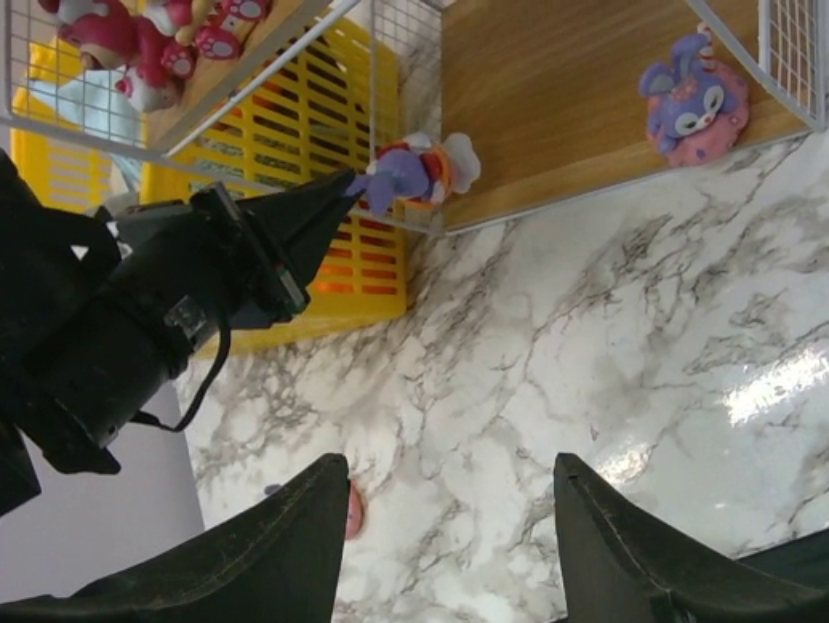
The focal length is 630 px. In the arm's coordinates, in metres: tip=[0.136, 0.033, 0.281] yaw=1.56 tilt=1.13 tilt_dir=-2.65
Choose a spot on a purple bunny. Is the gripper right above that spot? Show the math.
Purple bunny: pixel (692, 95)
Where the gripper would land: (821, 433)
Gap right in the picture ≈ -0.034 m
Gap up in the picture ≈ 0.175 m
Picture right, in the arm's axes = (cos(yaw), sin(yaw)) = (cos(1.56), sin(1.56)) = (0.011, 1.000)
Picture up, in the arm's axes = (-sin(yaw), cos(yaw)) = (-1.000, 0.011)
Move = gap right · picture right + gap up · picture up = -0.034 · (0.011, 1.000) + 0.175 · (-1.000, 0.011) = (-0.175, -0.032) m
New position = tip + move = (0.136, 0.033) + (-0.175, -0.032) = (-0.039, 0.001) m
Distance to move = √((-0.175)² + (-0.032)²) = 0.178 m
Lined up (within 0.02 m)? 0.178 ≥ 0.02, so no
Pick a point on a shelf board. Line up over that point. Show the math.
Shelf board: pixel (540, 76)
Where the gripper would land: (821, 433)
Gap right in the picture ≈ -0.174 m
Gap up in the picture ≈ 0.259 m
Picture right, in the arm's axes = (cos(yaw), sin(yaw)) = (cos(1.56), sin(1.56)) = (0.011, 1.000)
Picture up, in the arm's axes = (-sin(yaw), cos(yaw)) = (-1.000, 0.011)
Move = gap right · picture right + gap up · picture up = -0.174 · (0.011, 1.000) + 0.259 · (-1.000, 0.011) = (-0.261, -0.171) m
New position = tip + move = (0.136, 0.033) + (-0.261, -0.171) = (-0.125, -0.138) m
Distance to move = √((-0.261)² + (-0.171)²) = 0.312 m
Lined up before moving (within 0.02 m)? 0.312 ≥ 0.02, so no
